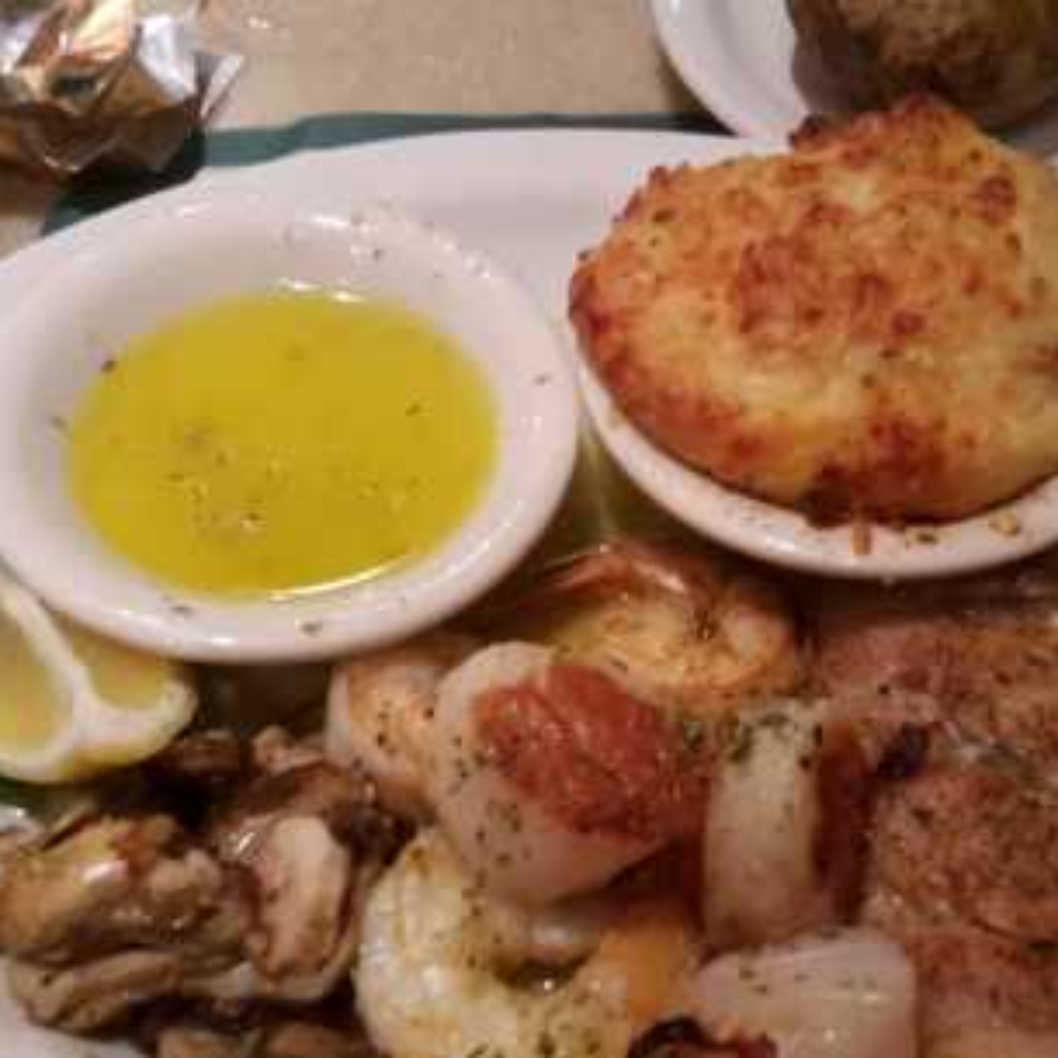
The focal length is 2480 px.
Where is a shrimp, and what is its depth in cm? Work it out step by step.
Position in the image: (494, 997)
Edge pixels: (355, 966), (657, 1014)
Size in the image = sqrt((657 - 355)^2 + (1014 - 966)^2) = 306 px
Actual size ≈ 4.6 cm
Depth = focal length * actual size / size in the image = 2480 * 4.6 / 306 = 37.3 cm
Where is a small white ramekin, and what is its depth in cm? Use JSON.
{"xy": [185, 282], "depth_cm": 44.8}
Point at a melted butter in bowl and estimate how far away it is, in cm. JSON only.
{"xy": [268, 428], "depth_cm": 43.3}
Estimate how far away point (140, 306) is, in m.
0.444
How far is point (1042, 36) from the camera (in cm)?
50.7
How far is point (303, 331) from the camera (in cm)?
44.9
